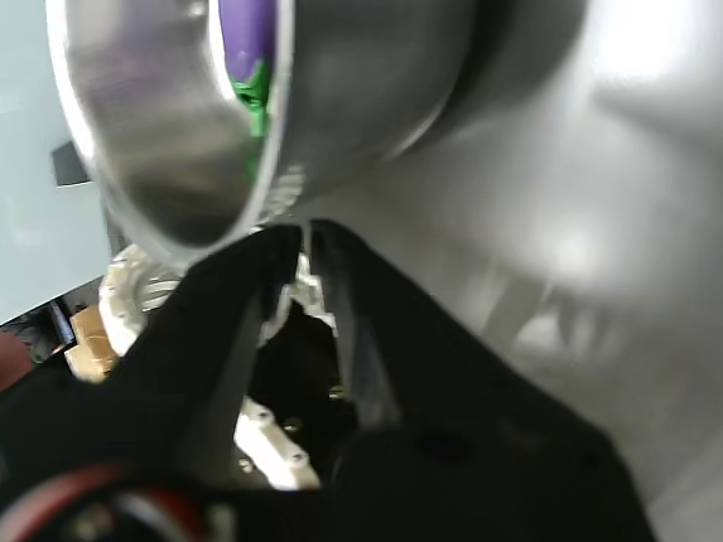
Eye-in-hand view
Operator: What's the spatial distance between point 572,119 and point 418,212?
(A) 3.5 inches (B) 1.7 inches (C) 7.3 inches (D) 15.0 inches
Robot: (A) 3.5 inches
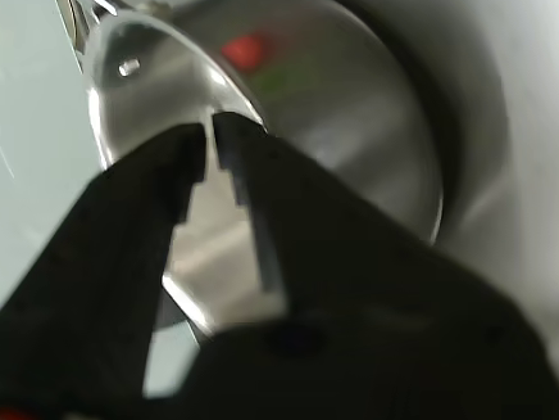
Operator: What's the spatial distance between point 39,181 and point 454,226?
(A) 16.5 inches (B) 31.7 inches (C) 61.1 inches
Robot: (A) 16.5 inches
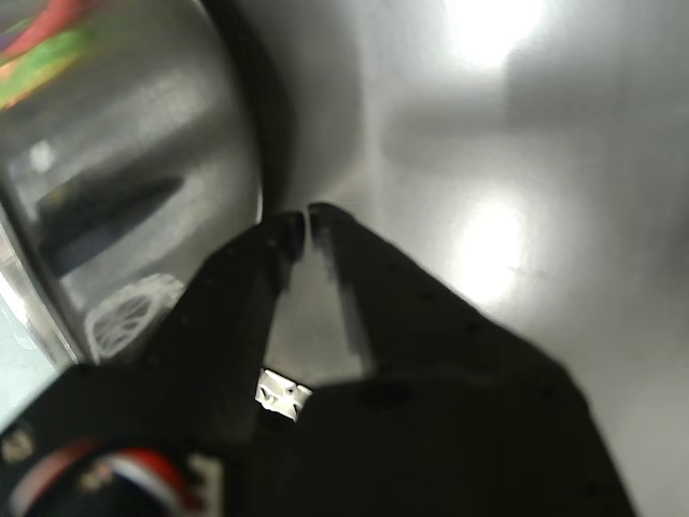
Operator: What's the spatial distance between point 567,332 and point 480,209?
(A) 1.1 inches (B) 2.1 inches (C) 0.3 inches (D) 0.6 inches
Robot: (B) 2.1 inches
